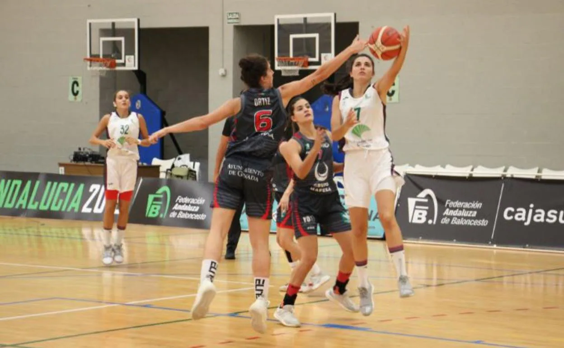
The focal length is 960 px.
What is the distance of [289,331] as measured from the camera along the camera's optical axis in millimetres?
7395

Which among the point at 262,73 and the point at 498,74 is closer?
the point at 262,73

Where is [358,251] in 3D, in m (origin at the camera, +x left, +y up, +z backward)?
(-0.62, -0.63, -7.82)

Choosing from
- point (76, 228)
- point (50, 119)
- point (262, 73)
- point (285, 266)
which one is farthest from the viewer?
point (50, 119)

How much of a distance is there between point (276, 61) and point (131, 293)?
35.5ft

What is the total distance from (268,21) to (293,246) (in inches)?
462

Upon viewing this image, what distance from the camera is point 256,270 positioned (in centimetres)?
701

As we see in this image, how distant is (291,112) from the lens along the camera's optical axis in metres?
8.29

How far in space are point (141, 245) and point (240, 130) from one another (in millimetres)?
7934

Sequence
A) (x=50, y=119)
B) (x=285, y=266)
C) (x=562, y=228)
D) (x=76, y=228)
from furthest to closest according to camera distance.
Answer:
(x=50, y=119) → (x=76, y=228) → (x=562, y=228) → (x=285, y=266)

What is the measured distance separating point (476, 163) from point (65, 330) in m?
12.7

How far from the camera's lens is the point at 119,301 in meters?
8.83

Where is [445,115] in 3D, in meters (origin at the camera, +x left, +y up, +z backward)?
(-3.21, 1.14, -18.94)

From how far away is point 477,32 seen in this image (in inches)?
731

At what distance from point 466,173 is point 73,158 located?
905 cm

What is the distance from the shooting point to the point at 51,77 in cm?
2270

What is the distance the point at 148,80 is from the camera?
24.4 meters

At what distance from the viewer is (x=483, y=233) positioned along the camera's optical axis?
49.4ft

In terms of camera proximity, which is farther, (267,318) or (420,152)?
(420,152)

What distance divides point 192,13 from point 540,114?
308 inches

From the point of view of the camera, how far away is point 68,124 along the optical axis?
22.5 metres

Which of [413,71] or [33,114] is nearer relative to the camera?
[413,71]

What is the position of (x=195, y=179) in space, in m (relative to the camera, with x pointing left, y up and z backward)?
(1.85, -0.11, -20.73)
